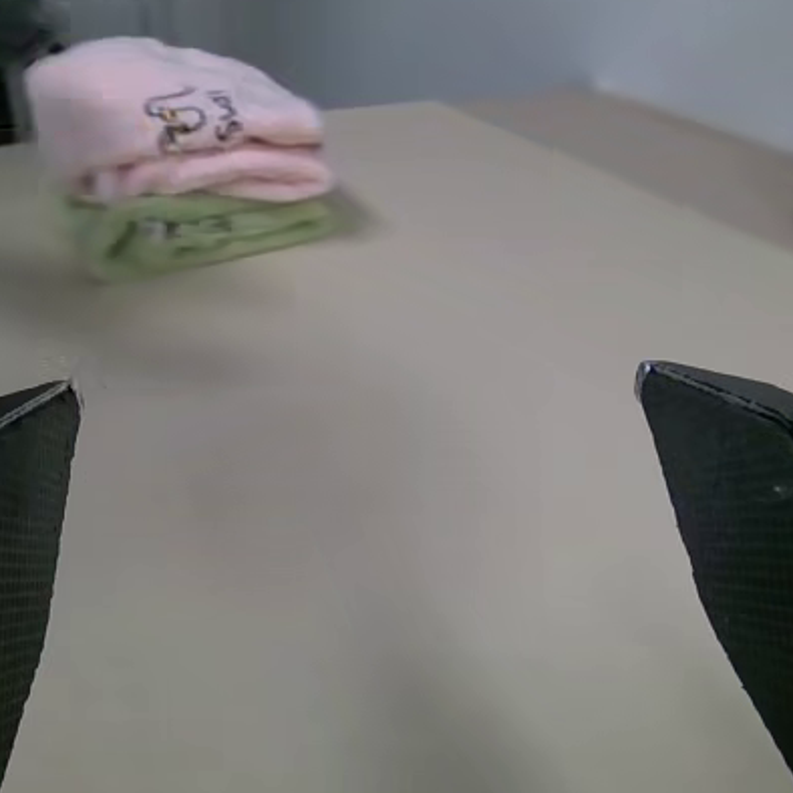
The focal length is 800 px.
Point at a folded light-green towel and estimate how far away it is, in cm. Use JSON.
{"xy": [192, 230], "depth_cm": 46.8}
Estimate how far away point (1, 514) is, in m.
0.074
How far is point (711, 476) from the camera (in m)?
0.084
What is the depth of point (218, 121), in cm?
45.8
